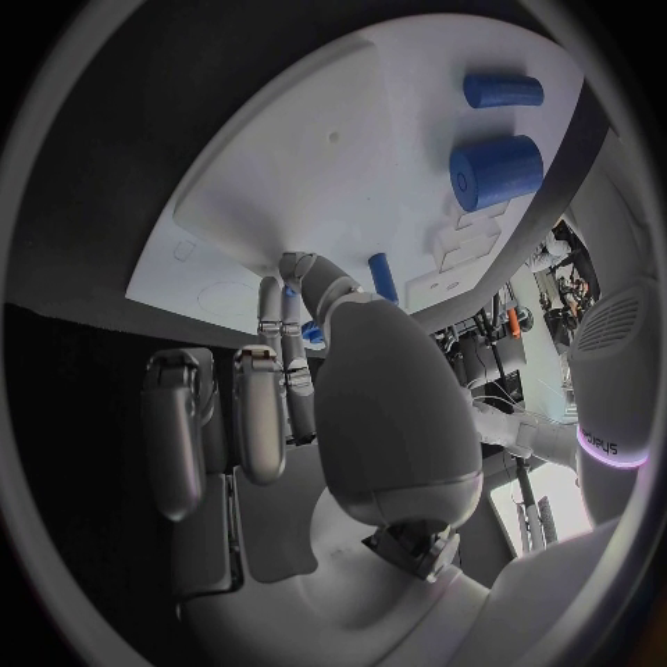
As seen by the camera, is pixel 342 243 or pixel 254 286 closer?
pixel 342 243

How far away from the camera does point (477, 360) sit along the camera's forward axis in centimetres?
124.0

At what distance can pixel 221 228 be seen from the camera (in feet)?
0.278

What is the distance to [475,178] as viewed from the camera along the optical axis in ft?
0.226

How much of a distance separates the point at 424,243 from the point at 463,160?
9.5cm

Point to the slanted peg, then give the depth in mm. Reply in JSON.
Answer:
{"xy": [378, 274], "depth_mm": 143}

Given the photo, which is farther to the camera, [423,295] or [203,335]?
[423,295]

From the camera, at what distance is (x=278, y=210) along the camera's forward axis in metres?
0.089

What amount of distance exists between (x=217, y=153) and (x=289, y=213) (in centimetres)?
4.5

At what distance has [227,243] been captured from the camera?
0.095 m

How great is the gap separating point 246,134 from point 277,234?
5.2 cm

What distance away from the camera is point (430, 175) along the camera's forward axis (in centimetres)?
9.6

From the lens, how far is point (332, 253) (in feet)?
0.452

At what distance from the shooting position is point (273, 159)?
0.213ft

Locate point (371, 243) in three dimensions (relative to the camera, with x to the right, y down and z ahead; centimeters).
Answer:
(3.5, -5.9, 14.4)

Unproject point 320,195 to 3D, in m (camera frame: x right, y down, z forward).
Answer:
(-0.005, -0.059, 0.089)

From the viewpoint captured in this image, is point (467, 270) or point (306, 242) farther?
point (467, 270)

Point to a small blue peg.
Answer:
[289, 293]

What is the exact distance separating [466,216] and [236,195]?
0.540ft
